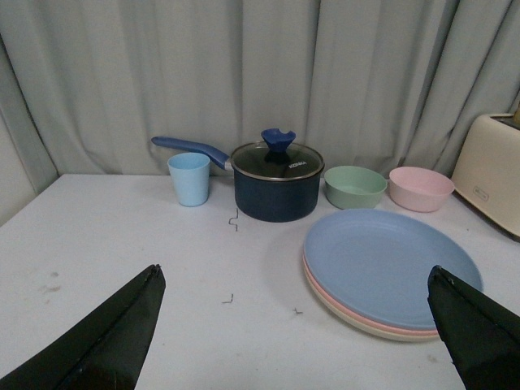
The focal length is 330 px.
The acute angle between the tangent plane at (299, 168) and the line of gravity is 80 deg.
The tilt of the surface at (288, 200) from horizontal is 84 deg.
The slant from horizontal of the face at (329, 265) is 15 deg.
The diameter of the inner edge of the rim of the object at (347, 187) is 10.4cm.
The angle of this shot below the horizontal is 30 deg.
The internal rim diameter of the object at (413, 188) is 10.9cm.
